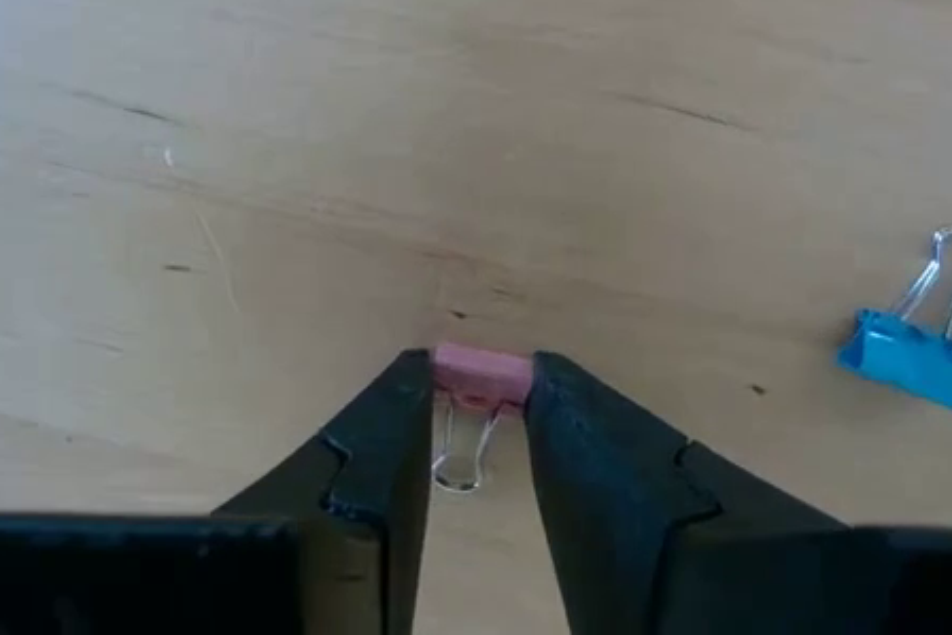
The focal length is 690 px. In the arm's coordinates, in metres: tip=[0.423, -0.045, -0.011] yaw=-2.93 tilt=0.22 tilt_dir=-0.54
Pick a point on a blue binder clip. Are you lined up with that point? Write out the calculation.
Blue binder clip: pixel (914, 342)
Where the gripper would land: (481, 379)
Offset right in the image ≈ 0.060 m
Offset up in the image ≈ 0.010 m
Image right, in the arm's axes = (cos(yaw), sin(yaw)) = (cos(-2.93), sin(-2.93)) = (-0.978, -0.210)
Image up, in the arm's axes = (-sin(yaw), cos(yaw)) = (0.210, -0.978)
Move = offset right × image right + offset up × image up = 0.060 × (-0.978, -0.210) + 0.010 × (0.210, -0.978) = (-0.057, -0.022) m
New position = tip + move = (0.423, -0.045) + (-0.057, -0.022) = (0.366, -0.067) m
Distance to move = √((-0.057)² + (-0.022)²) = 0.061 m
Lined up (within 0.02 m)? 0.061 ≥ 0.02, so no
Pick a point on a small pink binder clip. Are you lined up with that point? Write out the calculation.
Small pink binder clip: pixel (479, 376)
Where the gripper would land: (481, 379)
Offset right in the image ≈ -0.001 m
Offset up in the image ≈ 0.001 m
Image right, in the arm's axes = (cos(yaw), sin(yaw)) = (cos(-2.93), sin(-2.93)) = (-0.978, -0.210)
Image up, in the arm's axes = (-sin(yaw), cos(yaw)) = (0.210, -0.978)
Move = offset right × image right + offset up × image up = -0.001 × (-0.978, -0.210) + 0.001 × (0.210, -0.978) = (0.001, -0.001) m
New position = tip + move = (0.423, -0.045) + (0.001, -0.001) = (0.424, -0.046) m
Distance to move = √(0.001² + (-0.001)²) = 0.001 m
Lined up (within 0.02 m)? 0.001 < 0.02, so yes
